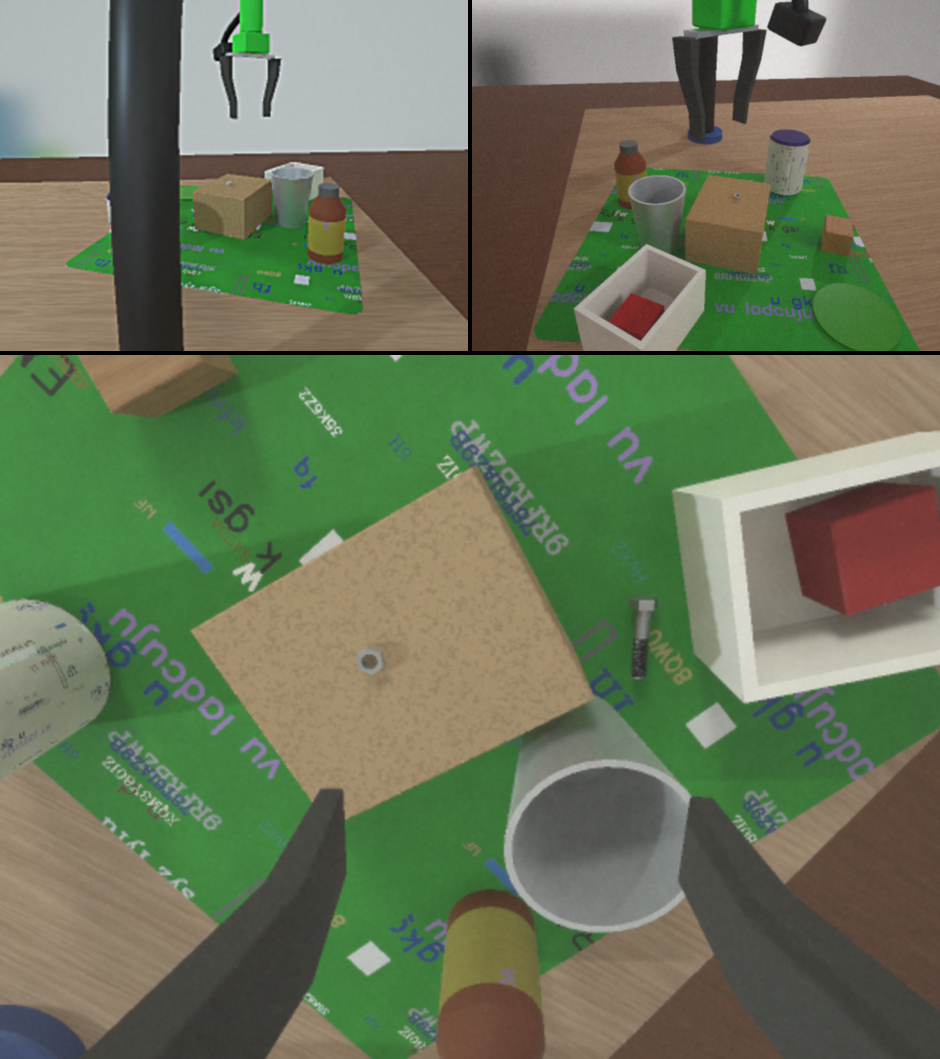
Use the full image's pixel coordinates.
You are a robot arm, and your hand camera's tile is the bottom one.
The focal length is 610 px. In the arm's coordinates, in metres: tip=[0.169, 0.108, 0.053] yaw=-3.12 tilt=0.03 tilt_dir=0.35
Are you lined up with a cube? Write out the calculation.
Cube: at (868, 547)
Spot straight below the gripper: (503, 653)
Offset right in the image: about 0.150 m
Offset up in the image: about 0.041 m
Image right, in the arm's axes = (cos(yaw), sin(yaw)) = (cos(-3.12), sin(-3.12)) = (-1.000, -0.022)
Image up, in the arm's axes = (-sin(yaw), cos(yaw)) = (0.022, -1.000)
Move = offset right * image right + offset up * image up = 0.150 * (-1.000, -0.022) + 0.041 * (0.022, -1.000) = (-0.149, -0.044) m
Target = tip + move = (0.169, 0.108) + (-0.149, -0.044) = (0.020, 0.064) m
Distance to move = sqrt((-0.149)^2 + (-0.044)^2) = 0.155 m
Lined up (within 0.02 m)? 0.155 >= 0.02, so no
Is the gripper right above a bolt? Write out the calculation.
Bolt: at (641, 632)
Spot straight below the gripper: (503, 653)
Offset right in the image: about 0.070 m
Offset up in the image: about -0.009 m (as if seen from straight overhead; perspective puts the point's pixel above the landing spot)
Image right, in the arm's axes = (cos(yaw), sin(yaw)) = (cos(-3.12), sin(-3.12)) = (-1.000, -0.022)
Image up, in the arm's axes = (-sin(yaw), cos(yaw)) = (0.022, -1.000)
Move = offset right * image right + offset up * image up = 0.070 * (-1.000, -0.022) + (-0.009) * (0.022, -1.000) = (-0.070, 0.007) m
Target = tip + move = (0.169, 0.108) + (-0.070, 0.007) = (0.099, 0.115) m
Distance to move = sqrt((-0.070)^2 + 0.007^2) = 0.070 m
Lined up (within 0.02 m)? 0.070 >= 0.02, so no
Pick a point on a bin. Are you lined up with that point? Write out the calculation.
Bin: at (884, 634)
Spot straight below the gripper: (503, 653)
Offset right in the image: about 0.168 m
Offset up in the image: about 0.002 m
Image right, in the arm's axes = (cos(yaw), sin(yaw)) = (cos(-3.12), sin(-3.12)) = (-1.000, -0.022)
Image up, in the arm's axes = (-sin(yaw), cos(yaw)) = (0.022, -1.000)
Move = offset right * image right + offset up * image up = 0.168 * (-1.000, -0.022) + 0.002 * (0.022, -1.000) = (-0.168, -0.006) m
Target = tip + move = (0.169, 0.108) + (-0.168, -0.006) = (0.001, 0.102) m
Distance to move = sqrt((-0.168)^2 + (-0.006)^2) = 0.168 m
Lined up (within 0.02 m)? 0.168 >= 0.02, so no
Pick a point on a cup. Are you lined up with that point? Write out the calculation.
Cup: at (594, 823)
Spot straight below the gripper: (503, 653)
Offset right in the image: about 0.049 m
Offset up in the image: about -0.099 m
Image right, in the arm's axes = (cos(yaw), sin(yaw)) = (cos(-3.12), sin(-3.12)) = (-1.000, -0.022)
Image up, in the arm's axes = (-sin(yaw), cos(yaw)) = (0.022, -1.000)
Move = offset right * image right + offset up * image up = 0.049 * (-1.000, -0.022) + (-0.099) * (0.022, -1.000) = (-0.051, 0.098) m
Target = tip + move = (0.169, 0.108) + (-0.051, 0.098) = (0.118, 0.206) m
Distance to move = sqrt((-0.051)^2 + 0.098^2) = 0.110 m
Lined up (within 0.02 m)? 0.110 >= 0.02, so no
